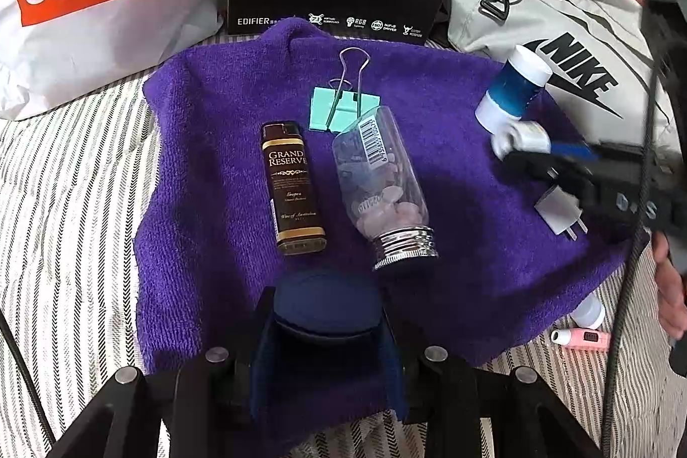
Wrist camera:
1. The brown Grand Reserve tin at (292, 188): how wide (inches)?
About 0.8 inches.
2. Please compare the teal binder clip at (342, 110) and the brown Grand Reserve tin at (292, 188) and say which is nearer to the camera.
The brown Grand Reserve tin.
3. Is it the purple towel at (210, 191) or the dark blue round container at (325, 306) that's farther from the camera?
The purple towel.
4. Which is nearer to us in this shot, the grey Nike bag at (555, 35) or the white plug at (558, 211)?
The white plug.
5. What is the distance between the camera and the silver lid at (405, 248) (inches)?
About 4.7 inches.
